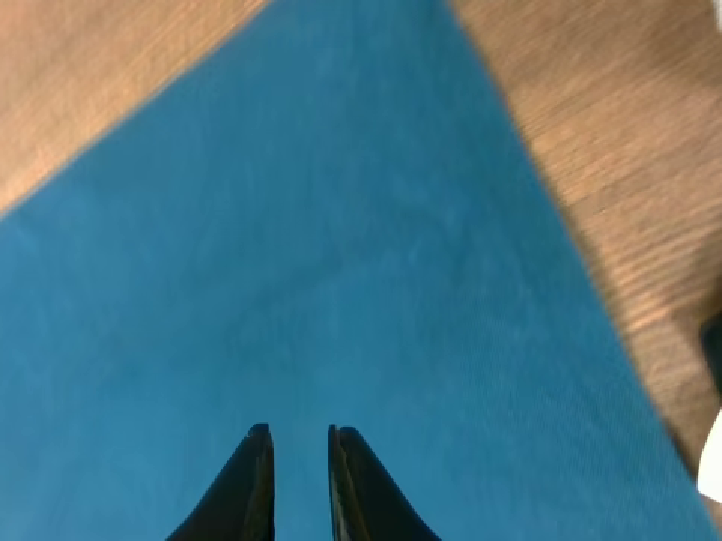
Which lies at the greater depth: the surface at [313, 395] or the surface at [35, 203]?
the surface at [35, 203]
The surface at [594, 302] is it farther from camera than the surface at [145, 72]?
no
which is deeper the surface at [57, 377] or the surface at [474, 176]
the surface at [57, 377]
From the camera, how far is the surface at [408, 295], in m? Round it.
0.21 meters
